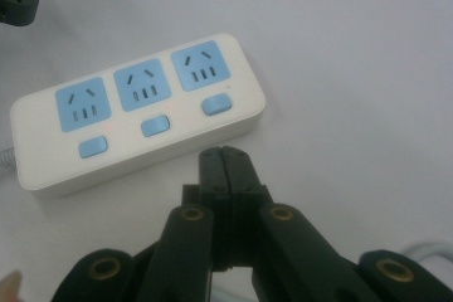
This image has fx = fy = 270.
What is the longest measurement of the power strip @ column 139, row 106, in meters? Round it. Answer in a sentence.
End to end, the power strip @ column 139, row 106 spans about 0.16 meters.
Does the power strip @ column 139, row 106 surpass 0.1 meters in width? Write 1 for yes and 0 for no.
0
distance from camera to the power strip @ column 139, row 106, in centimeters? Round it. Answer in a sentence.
The power strip @ column 139, row 106 sits 18 centimeters from the camera.
